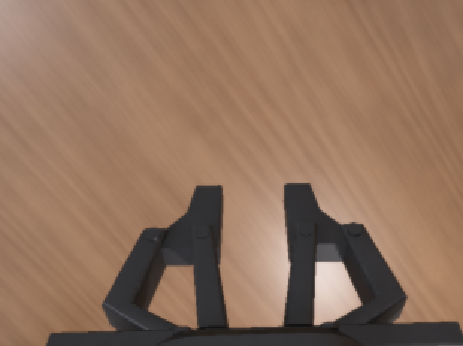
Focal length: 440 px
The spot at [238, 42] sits 248 mm from the gripper's fingertips.
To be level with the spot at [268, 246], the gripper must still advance 155 mm.
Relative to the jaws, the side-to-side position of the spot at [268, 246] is 15 mm right.
